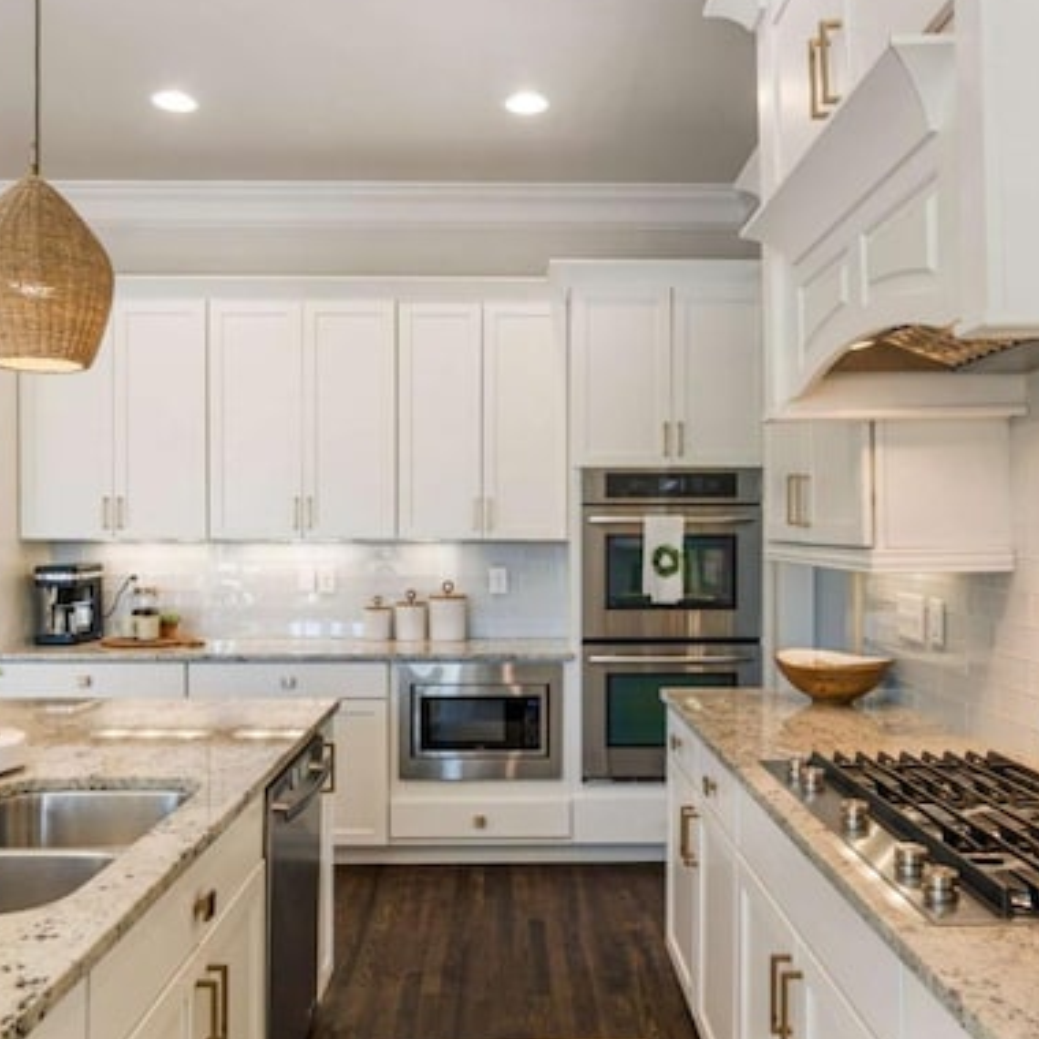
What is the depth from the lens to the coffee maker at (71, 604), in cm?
424.2
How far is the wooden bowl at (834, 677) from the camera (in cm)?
276.4
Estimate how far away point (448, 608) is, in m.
4.445
